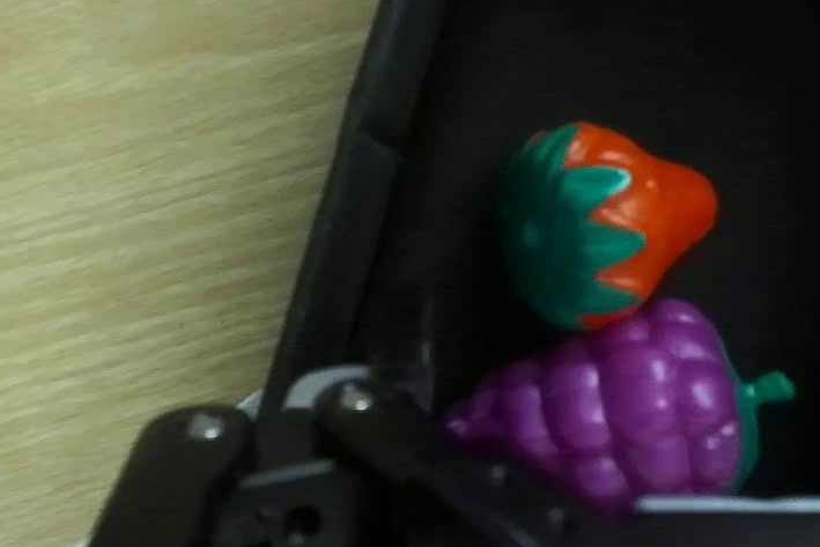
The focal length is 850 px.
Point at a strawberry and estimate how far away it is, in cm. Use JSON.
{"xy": [619, 223], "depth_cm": 16.5}
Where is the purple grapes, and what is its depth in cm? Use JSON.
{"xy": [635, 397], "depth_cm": 16.3}
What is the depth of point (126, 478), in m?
0.10
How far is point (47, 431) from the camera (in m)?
0.22
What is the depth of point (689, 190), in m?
0.18
